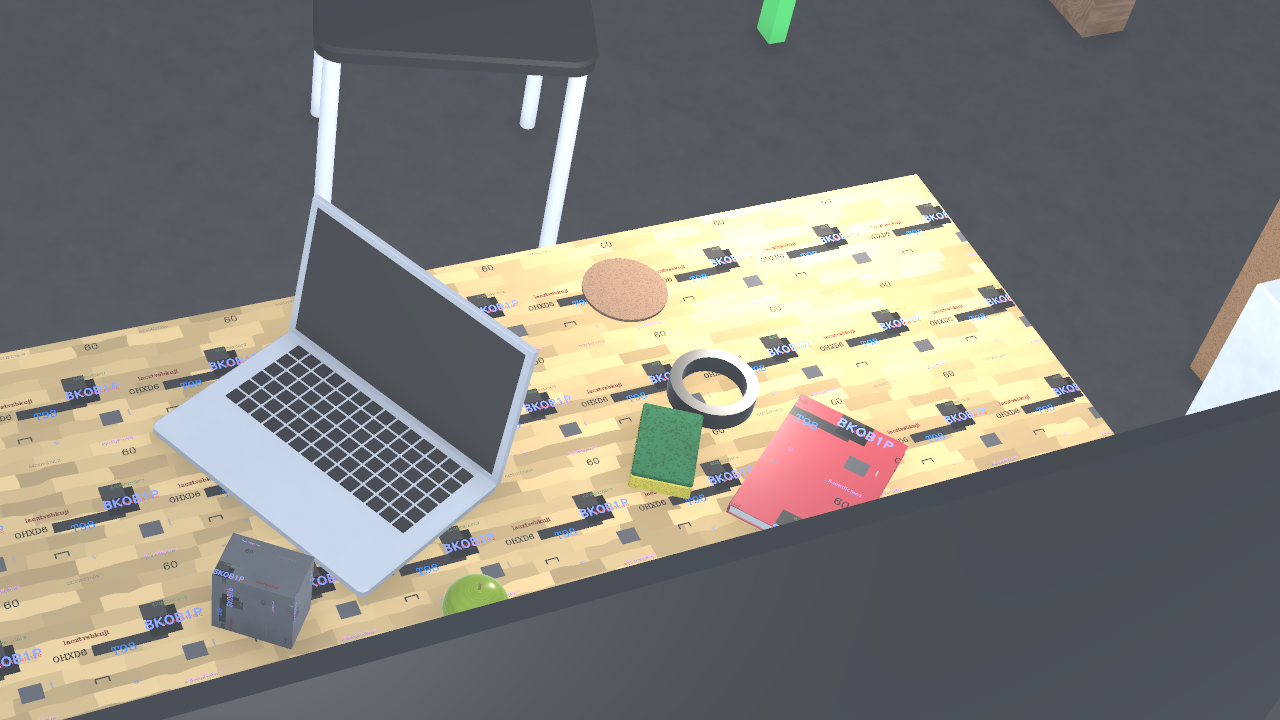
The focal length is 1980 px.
Depth to the point at x=687, y=107, please. Use metres. Answer: 3.75
Compute the norm of the vector from the book near x=815, y=467 to the point at x=573, y=660. Use metres. Answer: 0.80
How much extra depth does the box near x=262, y=590 have over the point at x=573, y=660, in metres? Answer: 0.43
How far away from the viewer does the sponge near x=666, y=451 sit, in metres? Answer: 2.18
Which has the lower depth value, the point at x=1219, y=99 or the laptop near x=362, y=409? Answer: laptop near x=362, y=409
Could you estimate how far the book near x=815, y=467 is from the camera, in metres? Answer: 2.22
I'd like to know the distance between the box near x=262, y=590 and the sponge near x=666, y=451. Use metres. Answer: 0.50
From the camera's point of view, is the point at x=281, y=359 or the point at x=433, y=254 farther away? Answer: point at x=433, y=254
